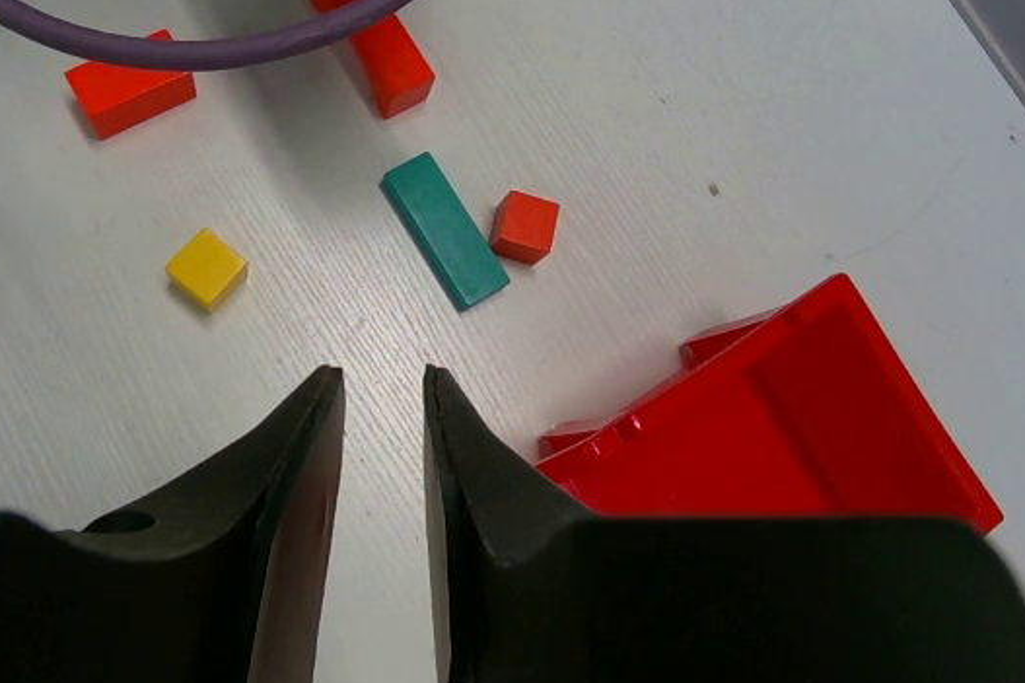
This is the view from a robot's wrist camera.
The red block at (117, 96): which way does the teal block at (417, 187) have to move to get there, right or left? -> left
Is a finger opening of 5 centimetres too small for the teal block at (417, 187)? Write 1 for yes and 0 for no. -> 0
